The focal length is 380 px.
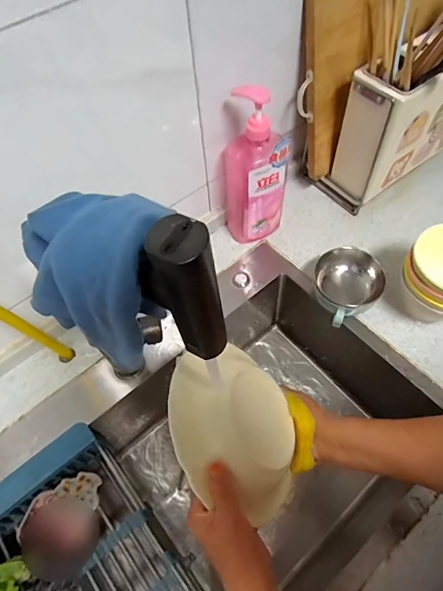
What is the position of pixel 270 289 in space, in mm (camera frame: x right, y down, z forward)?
(90, -11, 706)

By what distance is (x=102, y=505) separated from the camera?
1.936ft

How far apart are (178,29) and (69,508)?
25.41 inches

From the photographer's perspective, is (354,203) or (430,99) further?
(354,203)

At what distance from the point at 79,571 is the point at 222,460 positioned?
333 mm

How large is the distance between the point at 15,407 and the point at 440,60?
0.75m

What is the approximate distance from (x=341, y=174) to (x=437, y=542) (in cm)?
56.8

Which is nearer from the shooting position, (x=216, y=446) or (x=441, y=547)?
(x=216, y=446)

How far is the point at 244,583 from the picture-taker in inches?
13.34

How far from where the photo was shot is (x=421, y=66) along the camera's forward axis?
0.50 metres

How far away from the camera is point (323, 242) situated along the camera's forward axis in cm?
70.5

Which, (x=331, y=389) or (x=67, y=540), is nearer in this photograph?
(x=67, y=540)

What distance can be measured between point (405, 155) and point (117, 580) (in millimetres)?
800

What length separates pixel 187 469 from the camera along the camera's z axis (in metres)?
0.37

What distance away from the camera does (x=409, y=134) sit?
61.2cm

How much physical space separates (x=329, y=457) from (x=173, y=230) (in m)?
0.37

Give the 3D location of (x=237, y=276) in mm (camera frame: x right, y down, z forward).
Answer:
(28, -33, 668)

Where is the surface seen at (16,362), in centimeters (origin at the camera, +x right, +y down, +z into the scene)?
(-32.4, 10.7, 60.8)

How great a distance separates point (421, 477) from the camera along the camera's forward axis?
0.39m

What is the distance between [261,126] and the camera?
538 millimetres

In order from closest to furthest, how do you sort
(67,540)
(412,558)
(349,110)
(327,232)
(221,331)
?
1. (221,331)
2. (412,558)
3. (67,540)
4. (349,110)
5. (327,232)

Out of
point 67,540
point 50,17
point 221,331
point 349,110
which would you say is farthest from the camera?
point 349,110

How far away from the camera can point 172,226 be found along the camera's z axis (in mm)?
205
